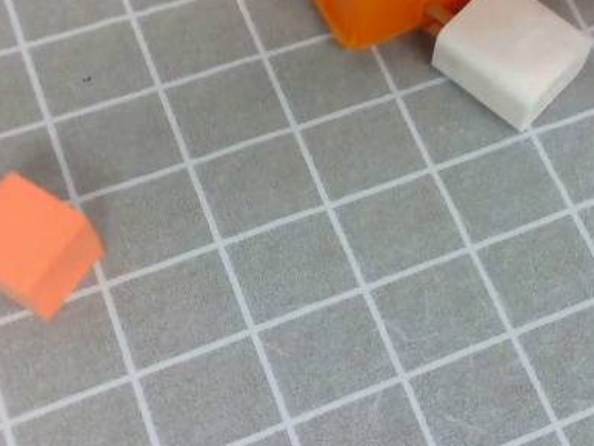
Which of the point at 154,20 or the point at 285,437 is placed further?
the point at 154,20

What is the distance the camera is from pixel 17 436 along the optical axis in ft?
1.189

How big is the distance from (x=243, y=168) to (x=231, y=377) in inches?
3.65

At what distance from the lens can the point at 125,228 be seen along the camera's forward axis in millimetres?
396

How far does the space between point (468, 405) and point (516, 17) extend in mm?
171

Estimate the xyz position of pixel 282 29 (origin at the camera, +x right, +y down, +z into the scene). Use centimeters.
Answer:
(-0.7, -9.0, 43.6)

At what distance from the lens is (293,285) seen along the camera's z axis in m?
0.387

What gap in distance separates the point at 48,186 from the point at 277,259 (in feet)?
0.335

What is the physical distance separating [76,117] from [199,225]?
75mm

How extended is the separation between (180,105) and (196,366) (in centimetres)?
12.0

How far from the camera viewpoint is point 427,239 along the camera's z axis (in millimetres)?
395

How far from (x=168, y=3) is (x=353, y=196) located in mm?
130

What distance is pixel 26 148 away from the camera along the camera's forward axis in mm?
411

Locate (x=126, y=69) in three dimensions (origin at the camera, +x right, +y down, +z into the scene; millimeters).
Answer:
(-76, -69, 427)

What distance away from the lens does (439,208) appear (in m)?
0.401

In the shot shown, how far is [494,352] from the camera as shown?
378 mm

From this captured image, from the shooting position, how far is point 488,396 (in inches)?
14.62

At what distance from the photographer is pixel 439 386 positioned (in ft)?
1.219

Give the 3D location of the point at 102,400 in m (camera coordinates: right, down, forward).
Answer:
(-0.075, 0.069, 0.368)
